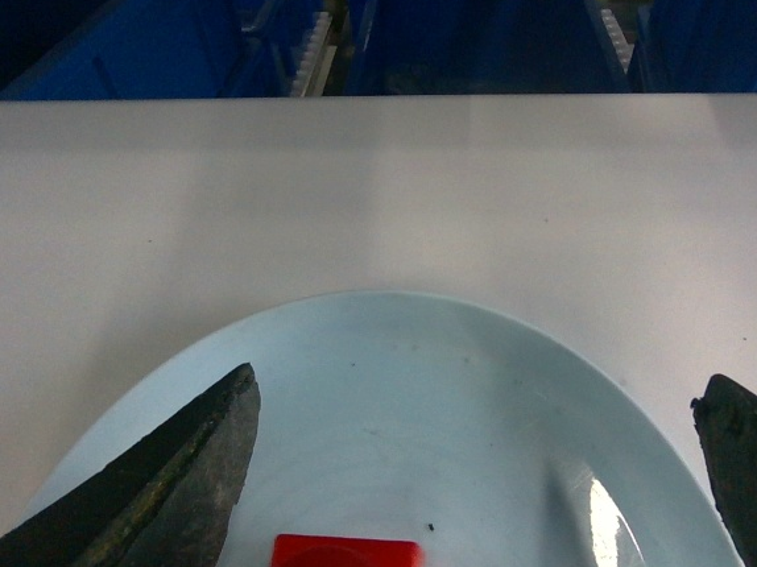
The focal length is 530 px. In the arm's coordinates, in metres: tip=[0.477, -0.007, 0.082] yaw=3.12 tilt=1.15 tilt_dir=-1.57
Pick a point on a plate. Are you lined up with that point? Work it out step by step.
Plate: at (435, 413)
Where the gripper would land if lowered straight down: (470, 470)
Error right in the picture ≈ -0.010 m
Error up in the picture ≈ 0.017 m
Picture right, in the arm's axes = (cos(yaw), sin(yaw)) = (cos(3.12), sin(3.12)) = (-1.000, 0.022)
Picture up, in the arm's axes = (-sin(yaw), cos(yaw)) = (-0.022, -1.000)
Move = error right * picture right + error up * picture up = -0.010 * (-1.000, 0.022) + 0.017 * (-0.022, -1.000) = (0.010, -0.017) m
New position = tip + move = (0.477, -0.007) + (0.010, -0.017) = (0.487, -0.024) m
Length of the move = sqrt(0.010^2 + (-0.017)^2) = 0.01972 m
Lined up (within 0.02 m)? 0.01972 < 0.02, so yes
